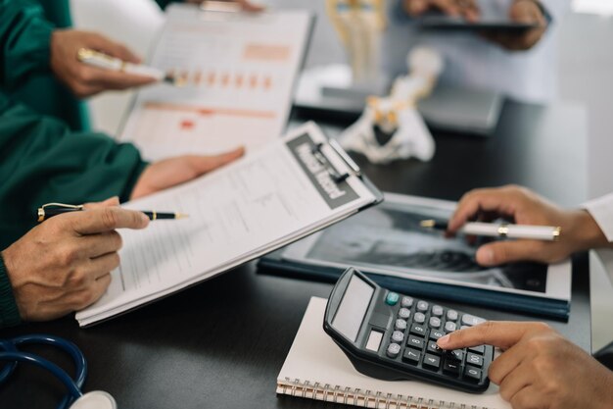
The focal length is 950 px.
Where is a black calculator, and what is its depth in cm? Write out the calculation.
Position in the image: (401, 336)
Edges: (329, 303), (486, 374)
Size in the image = √((486 − 329)² + (374 − 303)²) = 172 px
Real size ≈ 14.7 cm
Depth = focal length × real size / size in the image = 950 × 14.7 / 172 = 81.2 cm
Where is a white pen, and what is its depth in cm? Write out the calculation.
Position in the image: (501, 230)
Edges: (419, 224), (560, 233)
Size in the image = √((560 − 419)² + (233 − 224)²) = 141 px
Real size ≈ 14.1 cm
Depth = focal length × real size / size in the image = 950 × 14.1 / 141 = 95.0 cm
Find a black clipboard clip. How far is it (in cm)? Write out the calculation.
Position in the image: (331, 165)
Edges: (315, 145), (360, 178)
Size in the image = √((360 − 315)² + (178 − 145)²) = 56 px
Real size ≈ 5.5 cm
Depth = focal length × real size / size in the image = 950 × 5.5 / 56 = 93.3 cm
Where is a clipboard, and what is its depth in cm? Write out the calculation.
Position in the image: (235, 217)
Edges: (76, 314), (350, 158)
Size in the image = √((350 − 76)² + (314 − 158)²) = 315 px
Real size ≈ 30.6 cm
Depth = focal length × real size / size in the image = 950 × 30.6 / 315 = 92.3 cm
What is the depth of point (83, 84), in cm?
123.4
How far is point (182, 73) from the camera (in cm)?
127.7
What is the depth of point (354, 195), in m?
0.885
